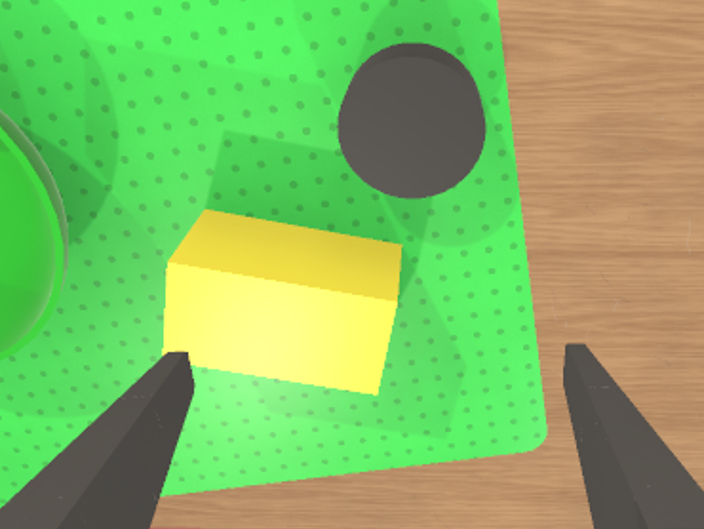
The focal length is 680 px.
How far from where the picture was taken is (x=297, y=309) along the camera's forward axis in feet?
0.84

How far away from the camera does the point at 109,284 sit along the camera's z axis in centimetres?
31.5

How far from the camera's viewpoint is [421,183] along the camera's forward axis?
9.79 inches

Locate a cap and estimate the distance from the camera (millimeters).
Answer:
(411, 120), 237 millimeters

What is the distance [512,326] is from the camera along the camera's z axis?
305 millimetres

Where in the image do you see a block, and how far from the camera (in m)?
[282,301], 0.256 m

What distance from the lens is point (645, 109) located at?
0.25 m

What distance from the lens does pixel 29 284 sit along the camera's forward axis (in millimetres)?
299

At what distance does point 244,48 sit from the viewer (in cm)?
25.6

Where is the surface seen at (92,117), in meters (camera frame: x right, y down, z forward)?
(-0.100, -0.058, 0.276)

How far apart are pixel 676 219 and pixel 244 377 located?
0.21m

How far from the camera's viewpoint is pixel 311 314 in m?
0.26

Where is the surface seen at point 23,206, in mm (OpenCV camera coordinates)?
(-132, -24, 294)
